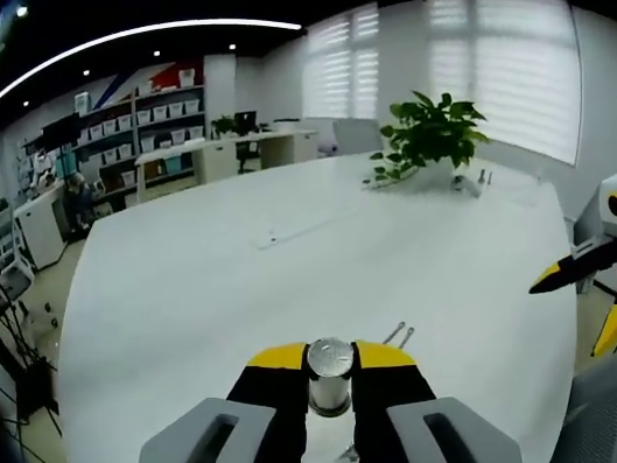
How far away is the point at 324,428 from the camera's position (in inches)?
7.07

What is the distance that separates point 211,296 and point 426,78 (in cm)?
284.7

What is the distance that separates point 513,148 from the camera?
5.173 ft

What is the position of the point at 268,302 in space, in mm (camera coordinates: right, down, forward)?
(-58, 102, 345)

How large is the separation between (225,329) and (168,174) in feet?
15.608

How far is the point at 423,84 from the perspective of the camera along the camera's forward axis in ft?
7.029

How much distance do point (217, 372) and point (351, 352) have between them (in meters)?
0.218

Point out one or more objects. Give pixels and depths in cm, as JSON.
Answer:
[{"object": "metal pin", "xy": [329, 380], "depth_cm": 8.6}]

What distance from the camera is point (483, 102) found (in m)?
1.685

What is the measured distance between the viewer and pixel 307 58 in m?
3.487

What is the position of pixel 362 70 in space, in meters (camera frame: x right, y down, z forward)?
(0.672, -2.145, 2.733)

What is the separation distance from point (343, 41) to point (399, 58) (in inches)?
42.17

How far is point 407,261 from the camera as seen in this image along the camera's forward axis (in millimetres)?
421

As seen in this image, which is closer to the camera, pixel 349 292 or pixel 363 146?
pixel 349 292

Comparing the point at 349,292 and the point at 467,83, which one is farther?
the point at 467,83

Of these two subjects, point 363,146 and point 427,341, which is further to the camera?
point 363,146

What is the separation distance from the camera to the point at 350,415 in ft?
0.623

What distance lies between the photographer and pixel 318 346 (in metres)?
0.099
